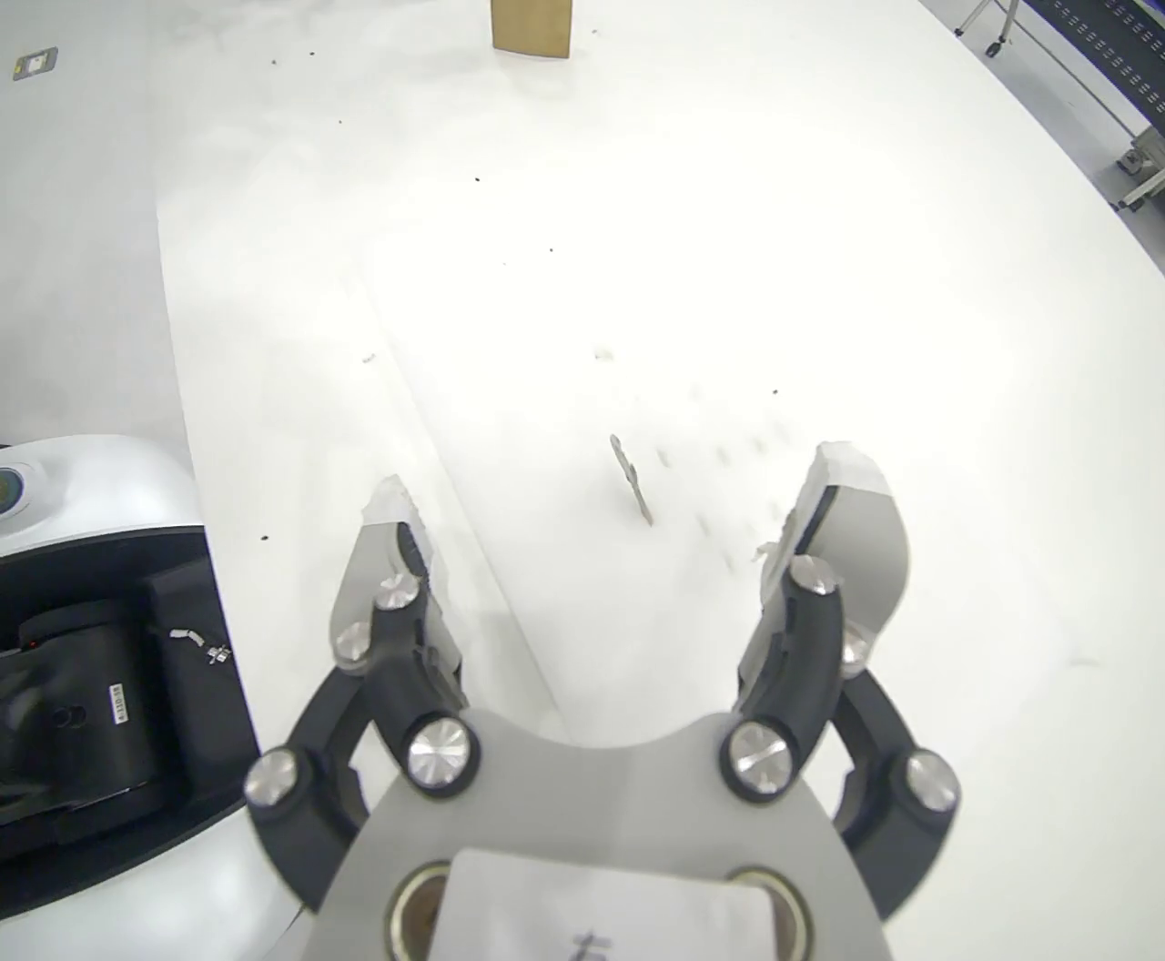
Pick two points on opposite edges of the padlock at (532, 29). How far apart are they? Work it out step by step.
Actual size: about 4.5 cm
Opposite edges: (491, 29), (571, 29)
Size in the image = 571 - 491 = 80 px
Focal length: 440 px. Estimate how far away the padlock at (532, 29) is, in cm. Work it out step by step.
Depth = focal length * actual size / size in the image = 440 * 4.5 / 80 = 24.8 cm
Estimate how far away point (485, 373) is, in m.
0.172
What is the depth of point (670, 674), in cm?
14.5
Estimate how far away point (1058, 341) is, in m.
0.231
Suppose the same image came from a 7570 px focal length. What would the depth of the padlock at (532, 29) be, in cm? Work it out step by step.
Depth = focal length * actual size / size in the image = 7570 * 4.5 / 80 = 425.8 cm
